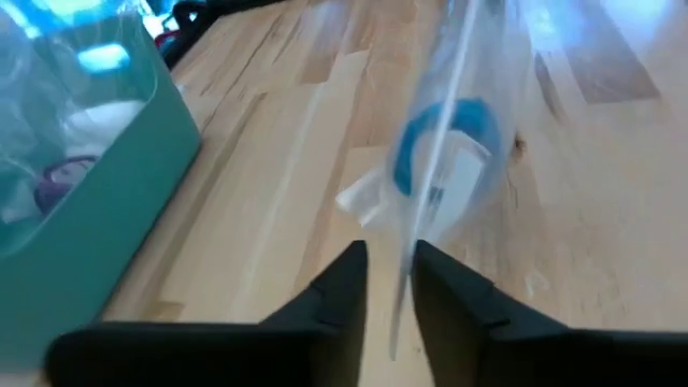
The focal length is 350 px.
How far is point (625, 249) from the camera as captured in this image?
6.98 inches

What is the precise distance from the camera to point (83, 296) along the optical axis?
22.4cm

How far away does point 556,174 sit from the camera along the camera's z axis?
0.715ft

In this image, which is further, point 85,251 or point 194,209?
point 194,209

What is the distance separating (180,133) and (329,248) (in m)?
0.185

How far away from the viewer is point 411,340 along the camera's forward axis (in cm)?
17.6

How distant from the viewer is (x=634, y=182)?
20.0 cm

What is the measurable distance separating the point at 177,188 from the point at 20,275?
137mm

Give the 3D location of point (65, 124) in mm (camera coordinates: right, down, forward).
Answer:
(-243, -63, 296)

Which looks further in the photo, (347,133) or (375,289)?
(347,133)

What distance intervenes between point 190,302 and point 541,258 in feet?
0.705

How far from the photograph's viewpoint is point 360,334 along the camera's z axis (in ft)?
0.263

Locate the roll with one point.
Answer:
(446, 145)

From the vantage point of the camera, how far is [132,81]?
12.33 inches

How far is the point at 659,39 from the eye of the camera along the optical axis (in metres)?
0.273

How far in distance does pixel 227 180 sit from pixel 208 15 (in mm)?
472

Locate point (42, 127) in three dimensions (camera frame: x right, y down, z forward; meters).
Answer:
(-0.244, -0.056, 0.275)

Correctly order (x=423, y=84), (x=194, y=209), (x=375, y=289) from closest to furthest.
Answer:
1. (x=375, y=289)
2. (x=194, y=209)
3. (x=423, y=84)
